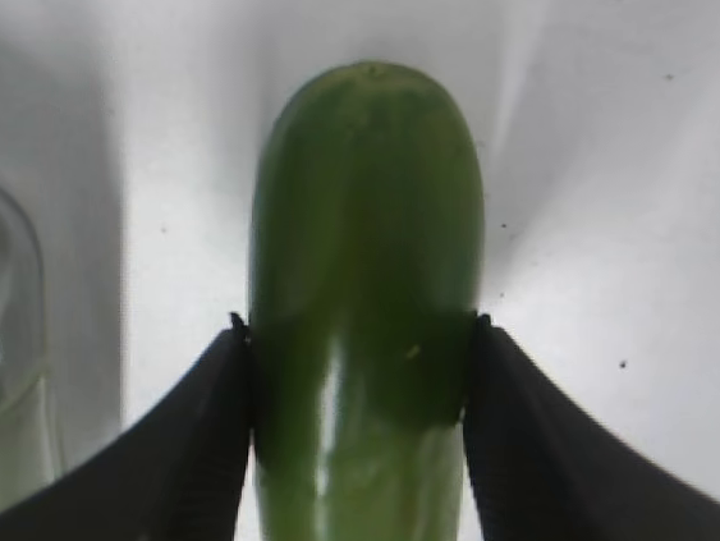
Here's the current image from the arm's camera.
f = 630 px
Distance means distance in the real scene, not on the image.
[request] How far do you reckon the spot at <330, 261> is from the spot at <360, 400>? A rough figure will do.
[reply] 23 mm
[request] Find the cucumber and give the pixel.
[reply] <363, 210>
